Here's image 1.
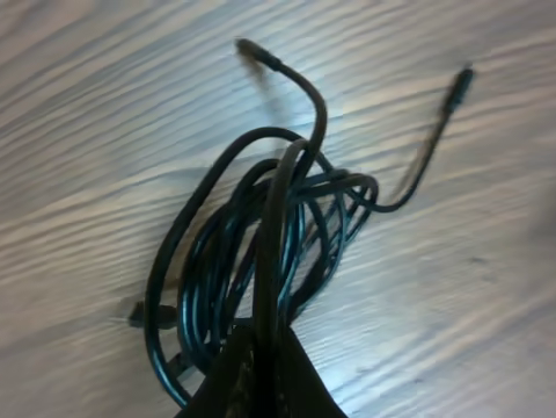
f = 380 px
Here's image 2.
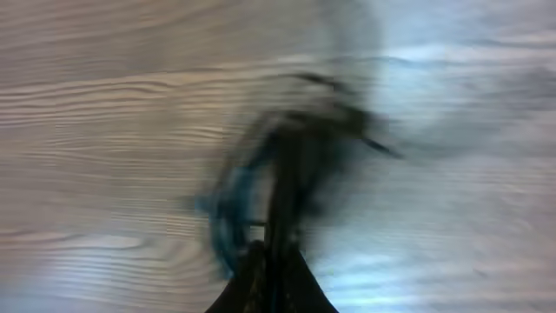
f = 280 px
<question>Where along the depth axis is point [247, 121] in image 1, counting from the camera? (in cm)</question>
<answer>24.1cm</answer>
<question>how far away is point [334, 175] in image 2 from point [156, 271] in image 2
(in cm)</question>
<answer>21.1cm</answer>
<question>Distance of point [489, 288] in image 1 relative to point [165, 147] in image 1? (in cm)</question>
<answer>24.0cm</answer>
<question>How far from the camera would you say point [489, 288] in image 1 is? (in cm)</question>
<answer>26.4cm</answer>
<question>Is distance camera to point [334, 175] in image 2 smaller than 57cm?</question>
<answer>yes</answer>
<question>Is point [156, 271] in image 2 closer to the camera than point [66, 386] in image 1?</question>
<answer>no</answer>
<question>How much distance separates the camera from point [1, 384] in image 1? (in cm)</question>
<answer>23.6cm</answer>
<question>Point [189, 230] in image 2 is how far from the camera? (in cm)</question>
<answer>27.6cm</answer>
